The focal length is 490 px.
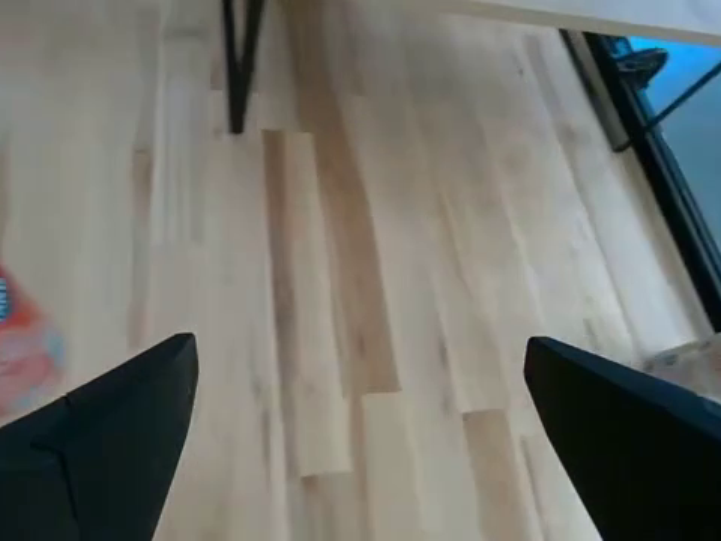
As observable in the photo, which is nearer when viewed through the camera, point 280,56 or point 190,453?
point 190,453

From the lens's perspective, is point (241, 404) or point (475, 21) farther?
point (475, 21)

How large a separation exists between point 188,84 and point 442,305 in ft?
0.94

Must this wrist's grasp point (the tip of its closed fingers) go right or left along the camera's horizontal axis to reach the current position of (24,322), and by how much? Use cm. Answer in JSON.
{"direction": "left", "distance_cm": 16.4}

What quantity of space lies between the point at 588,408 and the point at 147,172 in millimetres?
360

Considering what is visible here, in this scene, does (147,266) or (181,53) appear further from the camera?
(181,53)

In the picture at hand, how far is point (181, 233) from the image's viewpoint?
1.164 ft

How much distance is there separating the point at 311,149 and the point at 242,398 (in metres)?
0.22

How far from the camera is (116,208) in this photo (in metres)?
0.35

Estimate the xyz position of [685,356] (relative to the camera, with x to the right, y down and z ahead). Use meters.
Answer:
(0.255, 0.068, 0.399)

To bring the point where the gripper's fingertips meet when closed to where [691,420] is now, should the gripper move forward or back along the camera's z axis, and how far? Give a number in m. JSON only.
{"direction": "back", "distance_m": 0.038}

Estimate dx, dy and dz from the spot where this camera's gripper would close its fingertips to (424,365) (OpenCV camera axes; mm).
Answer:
(44, 53, 260)

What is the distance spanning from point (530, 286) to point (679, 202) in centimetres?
21.2

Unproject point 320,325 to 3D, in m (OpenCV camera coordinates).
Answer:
(-0.030, 0.040, 0.358)

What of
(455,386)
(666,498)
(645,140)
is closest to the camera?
(666,498)

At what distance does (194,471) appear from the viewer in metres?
0.29

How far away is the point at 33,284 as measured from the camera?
1.011ft

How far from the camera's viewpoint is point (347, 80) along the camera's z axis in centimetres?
47.1

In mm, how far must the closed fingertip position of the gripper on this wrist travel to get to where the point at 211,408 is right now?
236

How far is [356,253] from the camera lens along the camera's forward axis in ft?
1.29

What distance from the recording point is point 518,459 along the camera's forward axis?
362 millimetres

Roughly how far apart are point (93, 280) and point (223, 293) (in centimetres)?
8.8

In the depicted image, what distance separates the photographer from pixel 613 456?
84 mm

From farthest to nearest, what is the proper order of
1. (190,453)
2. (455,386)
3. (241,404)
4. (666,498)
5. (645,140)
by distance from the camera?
(645,140), (455,386), (241,404), (190,453), (666,498)

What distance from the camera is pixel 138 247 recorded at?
0.34m

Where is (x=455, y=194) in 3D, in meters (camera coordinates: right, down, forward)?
(0.085, -0.069, 0.450)

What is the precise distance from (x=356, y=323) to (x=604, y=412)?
285 millimetres
